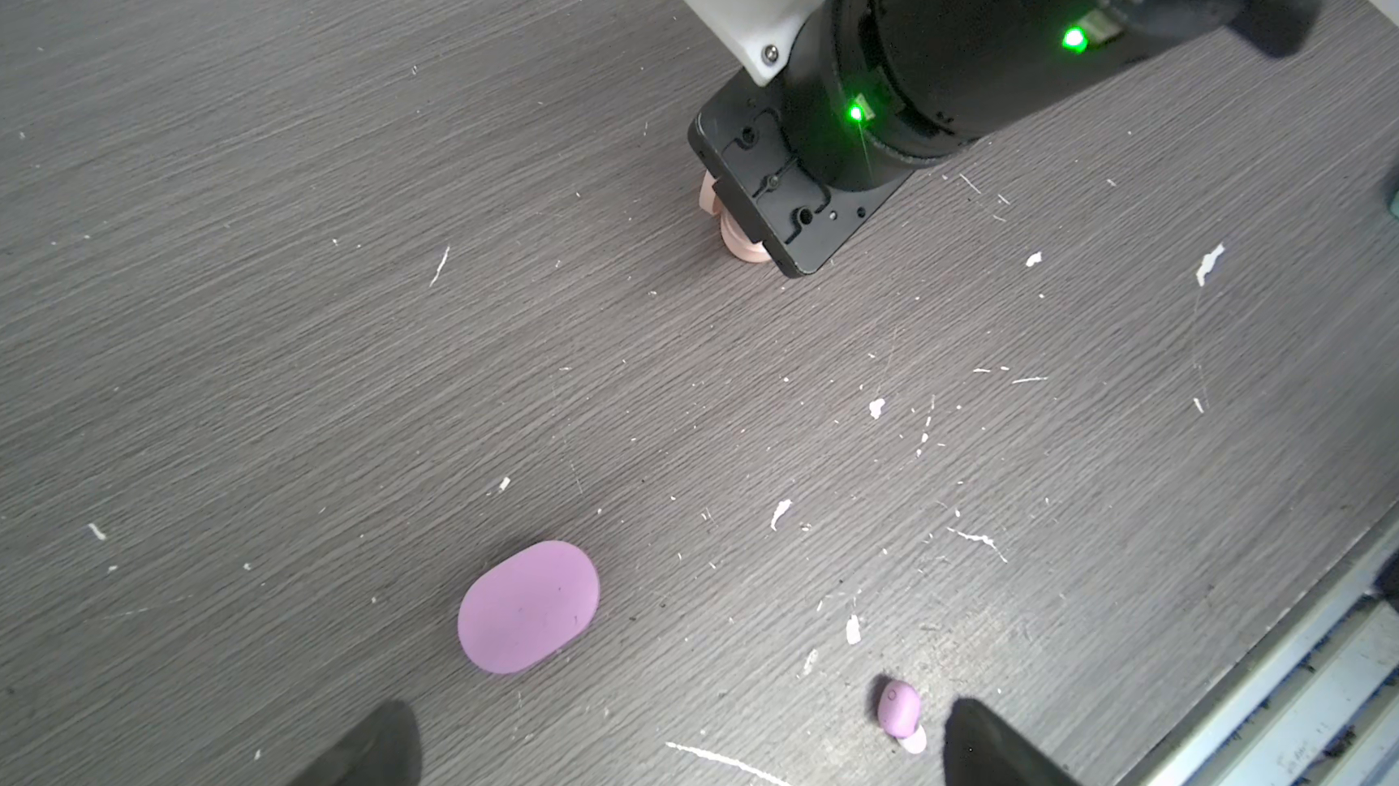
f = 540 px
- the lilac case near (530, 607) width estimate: 4 cm
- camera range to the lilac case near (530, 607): 22 cm
